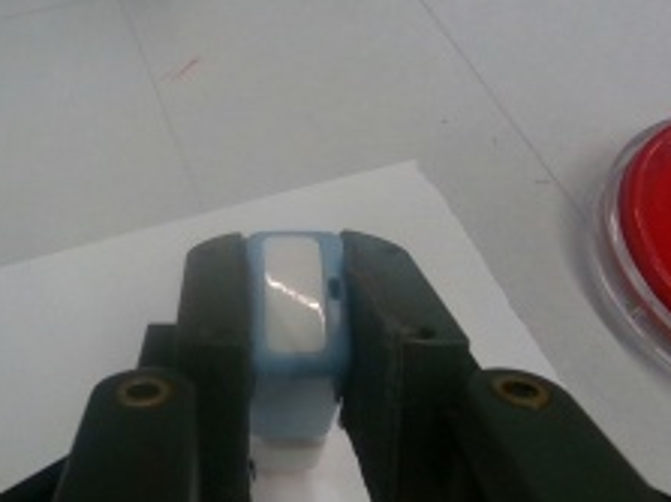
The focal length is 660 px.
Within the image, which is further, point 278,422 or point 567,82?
point 567,82

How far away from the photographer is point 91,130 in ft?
0.57

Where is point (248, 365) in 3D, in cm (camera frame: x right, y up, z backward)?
(-1.0, -1.3, -7.5)

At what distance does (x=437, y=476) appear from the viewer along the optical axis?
7.9 centimetres

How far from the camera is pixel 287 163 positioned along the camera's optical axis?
0.18 meters

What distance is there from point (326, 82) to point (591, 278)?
3.50 inches

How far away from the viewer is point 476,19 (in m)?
0.22

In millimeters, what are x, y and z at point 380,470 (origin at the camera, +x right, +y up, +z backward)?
(5, -26, -80)

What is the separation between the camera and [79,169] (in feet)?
0.55

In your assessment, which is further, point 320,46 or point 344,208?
point 320,46

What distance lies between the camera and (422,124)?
0.626 ft

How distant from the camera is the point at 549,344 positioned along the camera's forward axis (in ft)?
0.53

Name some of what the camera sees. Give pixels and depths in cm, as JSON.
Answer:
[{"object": "white paper sheet", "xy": [34, 344], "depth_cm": 14.1}]

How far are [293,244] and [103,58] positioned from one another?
0.13 meters

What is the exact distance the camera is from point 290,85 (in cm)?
19.2

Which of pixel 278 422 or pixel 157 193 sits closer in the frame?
pixel 278 422

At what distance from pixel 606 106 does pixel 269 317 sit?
152 millimetres
